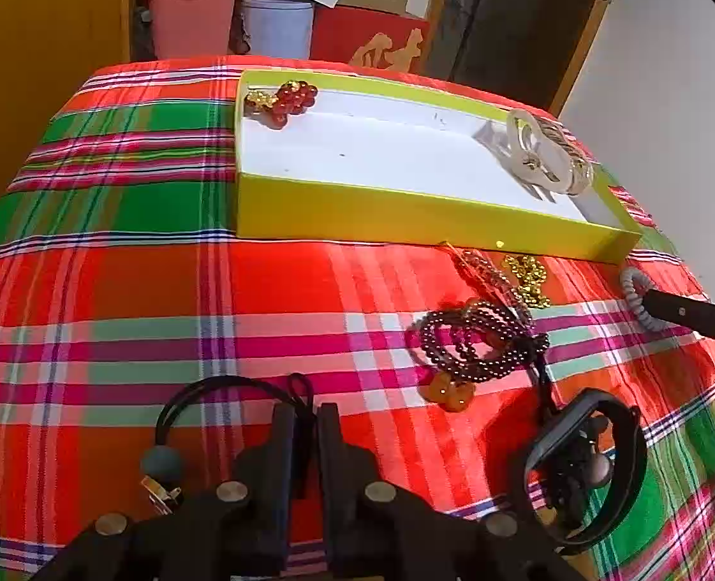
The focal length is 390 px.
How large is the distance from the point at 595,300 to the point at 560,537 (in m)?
0.156

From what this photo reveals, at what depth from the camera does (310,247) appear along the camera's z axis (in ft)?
0.588

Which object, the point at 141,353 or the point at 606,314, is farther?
the point at 606,314

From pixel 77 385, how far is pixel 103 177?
0.131 m

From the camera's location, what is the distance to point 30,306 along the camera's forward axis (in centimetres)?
12.0

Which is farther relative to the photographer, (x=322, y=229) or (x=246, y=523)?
(x=322, y=229)

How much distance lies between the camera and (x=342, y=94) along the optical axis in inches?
10.71

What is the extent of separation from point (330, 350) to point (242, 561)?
9.5 centimetres

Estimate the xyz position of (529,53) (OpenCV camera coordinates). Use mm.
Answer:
(943, -1247, 1657)

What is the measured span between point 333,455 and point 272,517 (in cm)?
2.5

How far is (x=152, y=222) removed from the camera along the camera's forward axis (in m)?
0.167

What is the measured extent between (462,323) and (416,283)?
0.094 feet

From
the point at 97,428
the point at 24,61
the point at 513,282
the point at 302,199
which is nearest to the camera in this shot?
the point at 97,428

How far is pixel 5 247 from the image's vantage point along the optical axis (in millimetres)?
134

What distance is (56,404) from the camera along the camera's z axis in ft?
0.334

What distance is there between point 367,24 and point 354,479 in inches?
47.24

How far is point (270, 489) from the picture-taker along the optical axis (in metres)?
0.072

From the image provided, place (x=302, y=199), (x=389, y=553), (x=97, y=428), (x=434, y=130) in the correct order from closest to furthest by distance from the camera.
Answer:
(x=389, y=553) → (x=97, y=428) → (x=302, y=199) → (x=434, y=130)

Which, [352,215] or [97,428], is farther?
[352,215]

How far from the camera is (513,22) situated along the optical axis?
5.077 ft

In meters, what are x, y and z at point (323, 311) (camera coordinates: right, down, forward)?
(-0.014, 0.009, 0.158)

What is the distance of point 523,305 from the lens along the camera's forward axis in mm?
188

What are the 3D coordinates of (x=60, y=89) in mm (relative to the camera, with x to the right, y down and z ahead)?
(-477, -350, 449)
